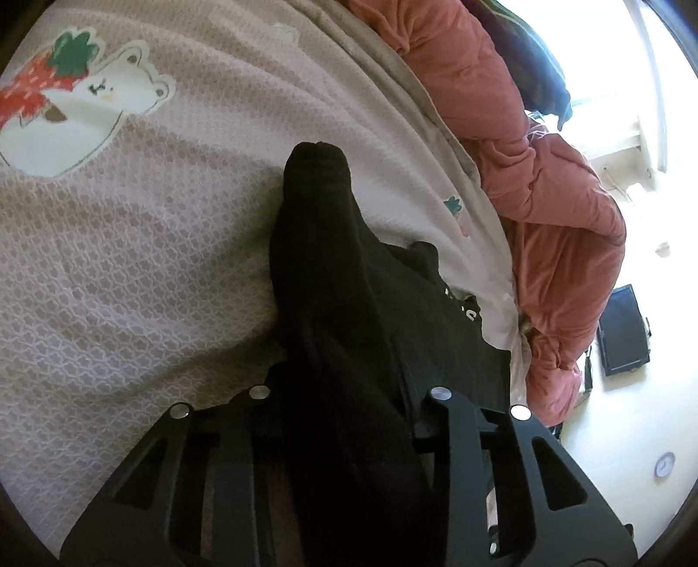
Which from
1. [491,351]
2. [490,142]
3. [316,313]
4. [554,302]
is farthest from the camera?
[554,302]

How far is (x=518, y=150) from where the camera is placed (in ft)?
1.241

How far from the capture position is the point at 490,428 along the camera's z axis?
6.4cm

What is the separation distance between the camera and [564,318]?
52.7 centimetres

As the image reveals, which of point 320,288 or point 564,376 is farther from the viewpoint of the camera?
point 564,376

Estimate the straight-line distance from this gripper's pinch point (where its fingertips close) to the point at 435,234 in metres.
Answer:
0.173

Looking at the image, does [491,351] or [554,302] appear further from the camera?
[554,302]

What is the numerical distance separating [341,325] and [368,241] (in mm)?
62

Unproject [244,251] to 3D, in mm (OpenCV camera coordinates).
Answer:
(-42, -11, 103)

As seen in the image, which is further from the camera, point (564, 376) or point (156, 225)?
point (564, 376)

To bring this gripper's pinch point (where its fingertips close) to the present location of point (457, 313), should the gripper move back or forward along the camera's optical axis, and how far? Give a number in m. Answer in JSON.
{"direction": "forward", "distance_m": 0.107}

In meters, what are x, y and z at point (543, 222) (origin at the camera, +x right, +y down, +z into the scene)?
(0.415, -0.119, 0.454)

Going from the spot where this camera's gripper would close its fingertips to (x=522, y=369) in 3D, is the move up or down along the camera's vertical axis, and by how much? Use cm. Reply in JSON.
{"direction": "down", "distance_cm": 21.8}

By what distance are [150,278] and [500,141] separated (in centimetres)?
50.7

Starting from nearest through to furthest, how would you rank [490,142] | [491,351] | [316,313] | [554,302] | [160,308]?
[160,308] < [316,313] < [491,351] < [490,142] < [554,302]

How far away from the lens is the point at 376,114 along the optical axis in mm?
238

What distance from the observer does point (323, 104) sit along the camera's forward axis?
156 mm

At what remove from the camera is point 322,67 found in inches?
7.45

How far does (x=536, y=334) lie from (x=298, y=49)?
84.8cm

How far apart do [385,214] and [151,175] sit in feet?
0.514

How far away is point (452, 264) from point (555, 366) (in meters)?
0.641

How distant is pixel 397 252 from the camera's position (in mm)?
188

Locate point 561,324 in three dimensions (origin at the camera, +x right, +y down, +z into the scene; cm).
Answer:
(56.9, 12.4, 54.3)

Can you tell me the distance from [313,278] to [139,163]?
8.3 cm

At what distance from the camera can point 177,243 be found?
0.264 ft

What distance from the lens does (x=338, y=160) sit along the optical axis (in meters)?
0.110

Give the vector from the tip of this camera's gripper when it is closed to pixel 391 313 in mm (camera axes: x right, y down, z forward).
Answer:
(23, -16, 9)
